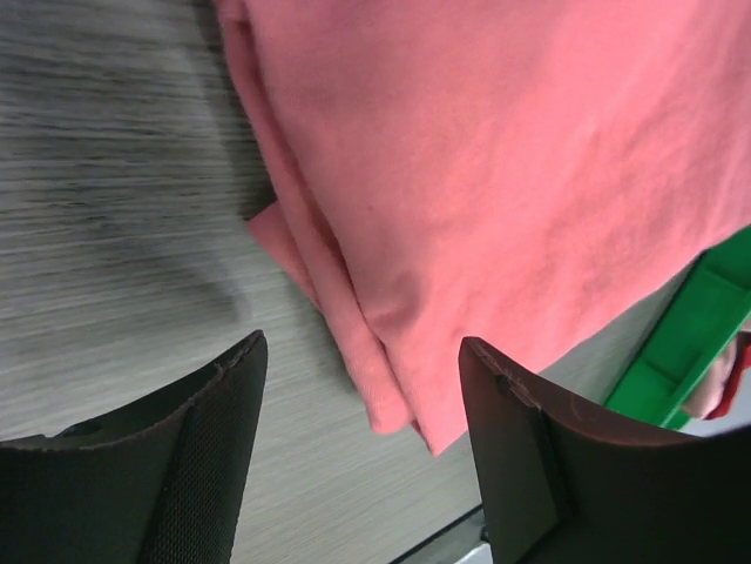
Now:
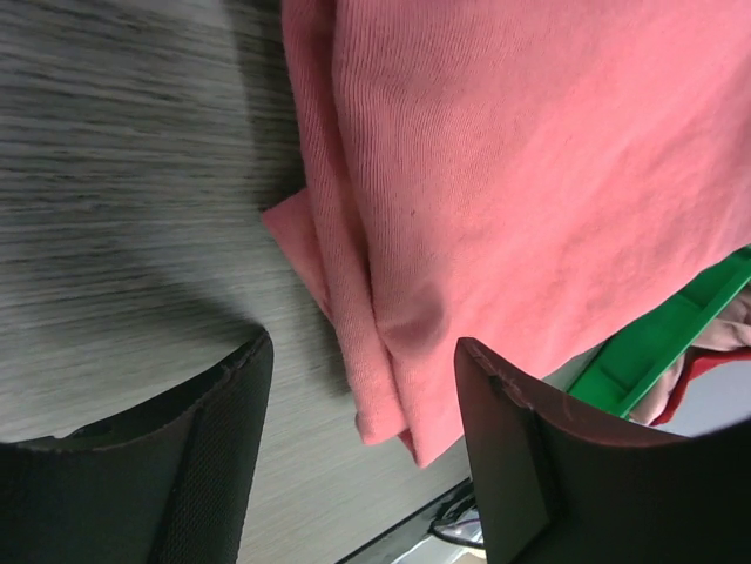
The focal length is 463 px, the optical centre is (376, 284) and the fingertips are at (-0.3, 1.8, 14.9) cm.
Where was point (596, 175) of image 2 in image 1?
[568, 162]
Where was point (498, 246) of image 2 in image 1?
[471, 235]
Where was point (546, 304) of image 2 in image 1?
[538, 289]
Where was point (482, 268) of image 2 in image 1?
[460, 257]
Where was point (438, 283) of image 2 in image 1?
[413, 273]
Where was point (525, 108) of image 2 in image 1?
[461, 106]
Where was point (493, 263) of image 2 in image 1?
[471, 252]
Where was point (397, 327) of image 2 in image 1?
[381, 316]
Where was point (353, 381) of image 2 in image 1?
[351, 369]
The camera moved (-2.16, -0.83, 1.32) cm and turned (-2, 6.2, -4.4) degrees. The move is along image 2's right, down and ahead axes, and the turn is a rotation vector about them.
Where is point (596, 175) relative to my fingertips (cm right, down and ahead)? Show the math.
Same point in image 1: (568, 162)
Lens distortion: small
Without the rotation = (568, 162) rotated by (2, -6.2, 4.4) degrees = (522, 162)
Parallax in x = 522 − 596 = -74 px
Pixels from centre = 522 − 376 = 146 px
Depth = (focal length × move right − pixels from centre × move ahead) / parallax = (463 × (-2.16) − 146 × 1.32) / (-74) = (-1000.08 − 192.72) / (-74) = -1192.8 / (-74) = 16.1 cm
Right of the camera = (x − centre x) × depth / focal length = (596 − 376) × 16.1 / 463 = 7.7 cm
Down from the camera = (y − centre y) × depth / focal length = (175 − 284) × 16.1 / 463 = -3.8 cm
Offset = (right, down, depth) − fingertips = (7.7, -3.8, 16.1) − (-0.3, 1.8, 14.9) = (8.0, -5.6, 1.2) cm
Between the fingers? no
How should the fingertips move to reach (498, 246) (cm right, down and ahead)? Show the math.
Same point in image 1: (471, 235)
Lens distortion: small
Without the rotation = (471, 235) rotated by (2, -6.2, 4.4) degrees = (424, 225)
Parallax in x = 424 − 498 = -74 px
Pixels from centre = 424 − 376 = 48 px
Depth = (focal length × move right − pixels from centre × move ahead) / parallax = (463 × (-2.16) − 48 × 1.32) / (-74) = (-1000.08 − 63.36) / (-74) = -1063.44 / (-74) = 14.4 cm
Right of the camera = (x − centre x) × depth / focal length = (498 − 376) × 14.4 / 463 = 3.8 cm
Down from the camera = (y − centre y) × depth / focal length = (246 − 284) × 14.4 / 463 = -1.2 cm
Offset = (right, down, depth) − fingertips = (3.8, -1.2, 14.4) − (-0.3, 1.8, 14.9) = (4.1, -3.0, -0.5) cm
Between the fingers? no
